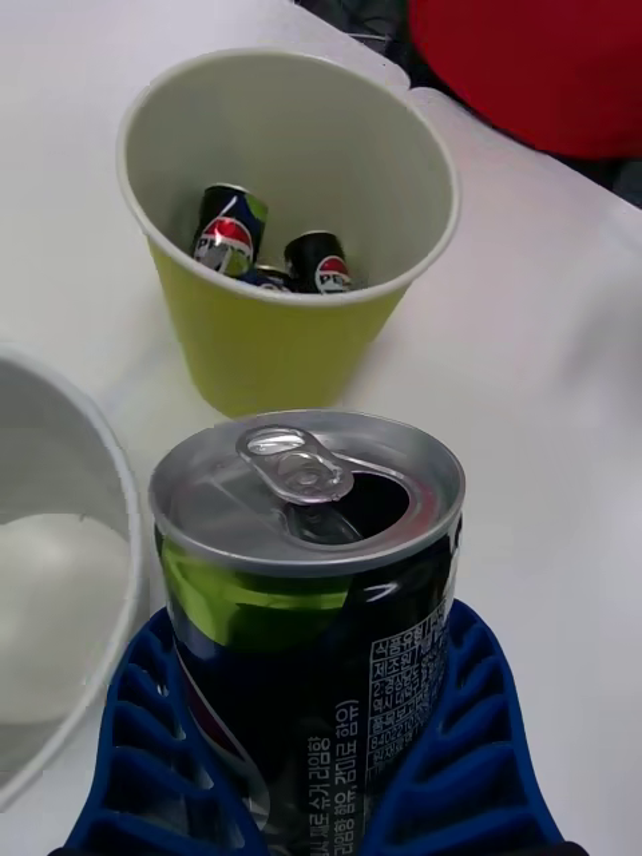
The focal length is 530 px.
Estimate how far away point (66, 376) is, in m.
0.474
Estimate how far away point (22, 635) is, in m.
0.393
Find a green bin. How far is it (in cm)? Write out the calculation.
Position in the image: (269, 348)
Endpoints: (241, 51), (356, 366)
Span in pixels = √((356 − 241)² + (366 − 51)²) = 335 px
True span ≈ 22.7 cm
Distance = focal length × true span / span in pixels = 530 × 22.7 / 335 = 35.9 cm
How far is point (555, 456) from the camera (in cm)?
52.4
